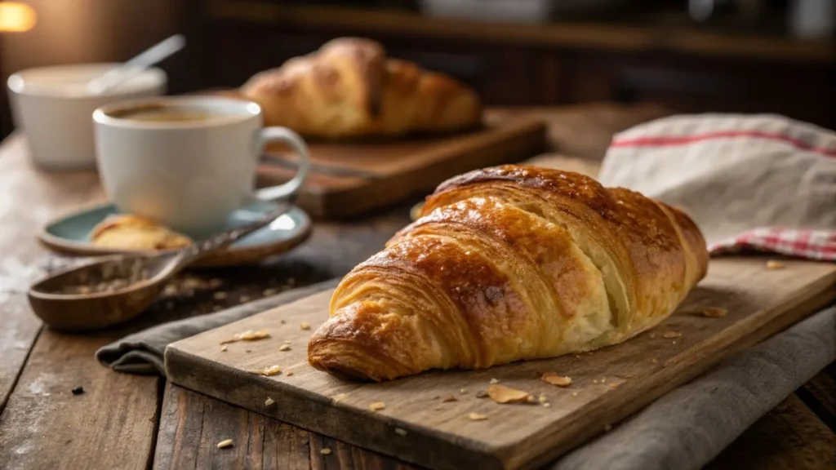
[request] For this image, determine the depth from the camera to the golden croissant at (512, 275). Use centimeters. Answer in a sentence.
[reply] In camera coordinates, the golden croissant at (512, 275) has a depth of 64.8 cm.
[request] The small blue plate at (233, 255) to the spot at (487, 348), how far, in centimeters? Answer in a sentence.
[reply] Between the small blue plate at (233, 255) and the spot at (487, 348), the distance is 19.6 cm.
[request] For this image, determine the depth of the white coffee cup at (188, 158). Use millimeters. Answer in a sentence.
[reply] The distance between the lens and the white coffee cup at (188, 158) is 831 mm.
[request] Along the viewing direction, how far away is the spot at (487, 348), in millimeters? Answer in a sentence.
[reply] Along the camera's viewing axis, the spot at (487, 348) is 637 mm out.
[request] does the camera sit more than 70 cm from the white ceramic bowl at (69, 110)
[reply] yes
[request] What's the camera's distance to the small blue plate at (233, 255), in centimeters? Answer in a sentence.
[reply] Along the camera's viewing axis, the small blue plate at (233, 255) is 79.2 cm out.
